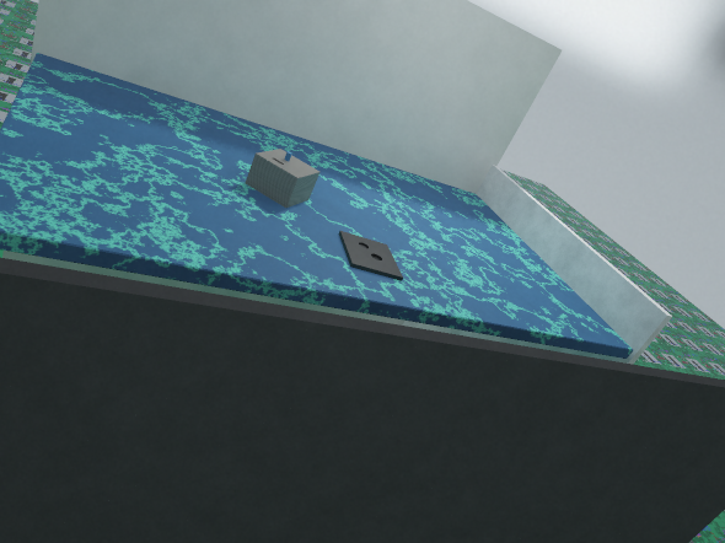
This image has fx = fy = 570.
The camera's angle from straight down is 65 deg.
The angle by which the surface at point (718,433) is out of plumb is 0 deg.
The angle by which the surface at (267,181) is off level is 90 deg.
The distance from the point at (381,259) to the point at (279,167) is 28.4 cm.
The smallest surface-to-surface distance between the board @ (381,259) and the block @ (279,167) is 11.9 cm.
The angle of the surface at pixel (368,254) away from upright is 88 deg.
